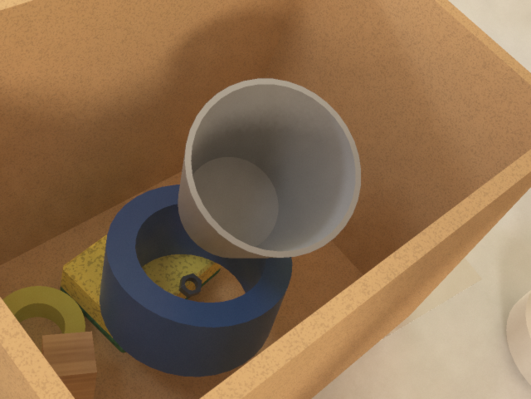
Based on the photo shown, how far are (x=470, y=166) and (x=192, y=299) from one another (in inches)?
8.06

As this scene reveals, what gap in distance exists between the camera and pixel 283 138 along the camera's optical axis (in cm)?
41.7

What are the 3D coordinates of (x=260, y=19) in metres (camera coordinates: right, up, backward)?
(-0.003, 0.115, -0.480)

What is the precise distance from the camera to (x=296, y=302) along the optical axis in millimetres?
534

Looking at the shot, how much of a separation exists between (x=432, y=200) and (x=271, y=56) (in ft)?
0.505

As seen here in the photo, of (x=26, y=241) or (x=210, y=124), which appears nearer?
(x=210, y=124)

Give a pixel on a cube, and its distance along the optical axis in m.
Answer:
(72, 362), 0.413 m

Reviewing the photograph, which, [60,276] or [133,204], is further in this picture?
[60,276]

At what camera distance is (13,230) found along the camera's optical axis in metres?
0.465

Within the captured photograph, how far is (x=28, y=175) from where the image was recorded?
0.430m

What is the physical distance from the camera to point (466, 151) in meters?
0.443

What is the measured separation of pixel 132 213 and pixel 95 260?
5.4 cm

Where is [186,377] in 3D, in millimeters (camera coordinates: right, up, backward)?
(-51, -114, -478)

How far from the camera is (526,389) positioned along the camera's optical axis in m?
0.551

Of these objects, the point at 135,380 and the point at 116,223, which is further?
the point at 135,380

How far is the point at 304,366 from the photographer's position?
310 mm

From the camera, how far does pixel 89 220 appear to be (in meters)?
0.525

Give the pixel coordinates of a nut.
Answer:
(192, 279)

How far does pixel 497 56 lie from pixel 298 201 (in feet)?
0.439
